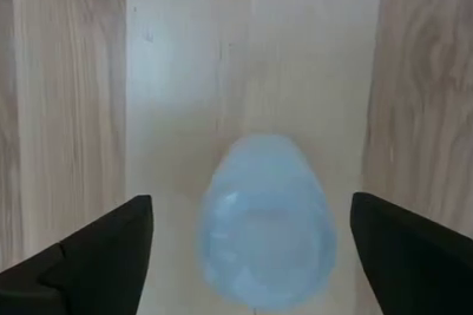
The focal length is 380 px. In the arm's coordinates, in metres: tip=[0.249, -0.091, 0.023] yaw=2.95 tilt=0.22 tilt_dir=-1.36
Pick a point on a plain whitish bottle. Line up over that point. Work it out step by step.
Plain whitish bottle: pixel (265, 222)
Spot straight below the gripper: (251, 212)
Error right in the image ≈ 0.004 m
Error up in the image ≈ 0.004 m
Image right, in the arm's axes = (cos(yaw), sin(yaw)) = (cos(2.95), sin(2.95)) = (-0.982, 0.190)
Image up, in the arm's axes = (-sin(yaw), cos(yaw)) = (-0.190, -0.982)
Move = error right · image right + error up · image up = 0.004 · (-0.982, 0.190) + 0.004 · (-0.190, -0.982) = (-0.005, -0.003) m
Target = tip + move = (0.249, -0.091) + (-0.005, -0.003) = (0.244, -0.094) m
Length of the move = √((-0.005)² + (-0.003)²) = 0.006 m
Already lined up (within 0.02 m)? 0.006 < 0.02, so yes
